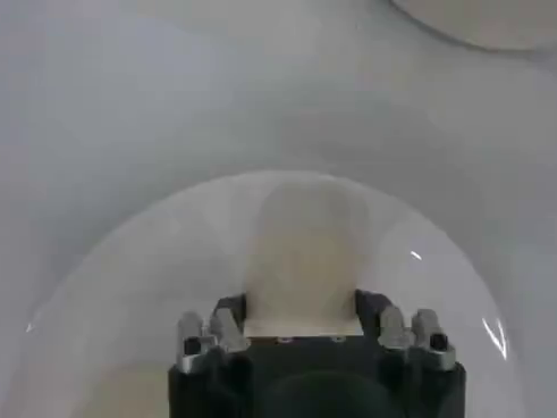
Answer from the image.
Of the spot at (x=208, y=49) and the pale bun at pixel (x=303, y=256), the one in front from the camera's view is the pale bun at pixel (x=303, y=256).
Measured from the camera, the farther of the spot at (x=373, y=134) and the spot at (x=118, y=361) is the spot at (x=373, y=134).
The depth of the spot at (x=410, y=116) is 26.3 cm.
